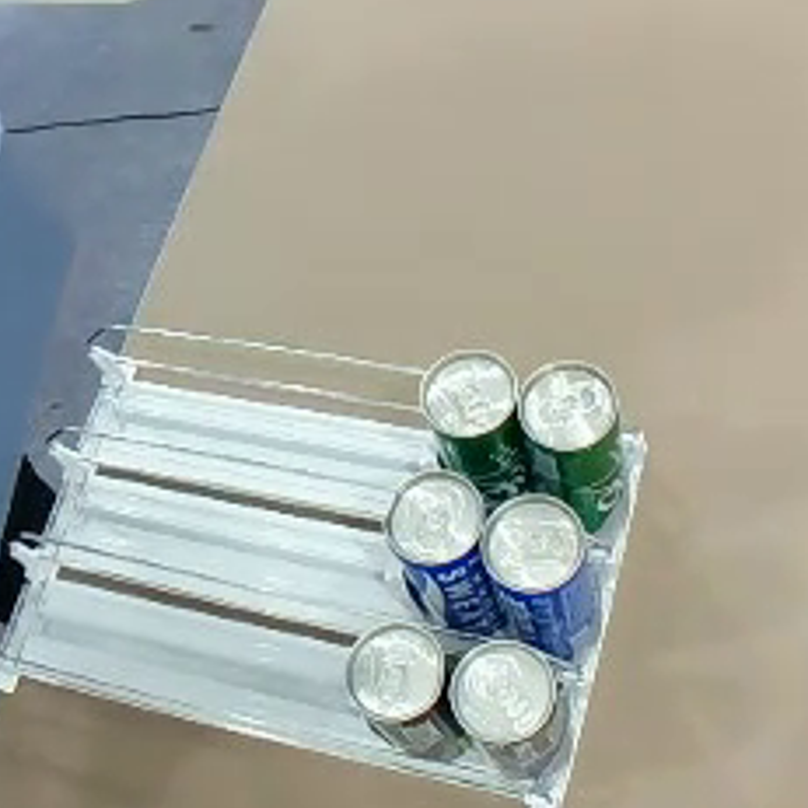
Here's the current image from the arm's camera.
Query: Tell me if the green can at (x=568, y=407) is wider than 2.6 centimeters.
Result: yep
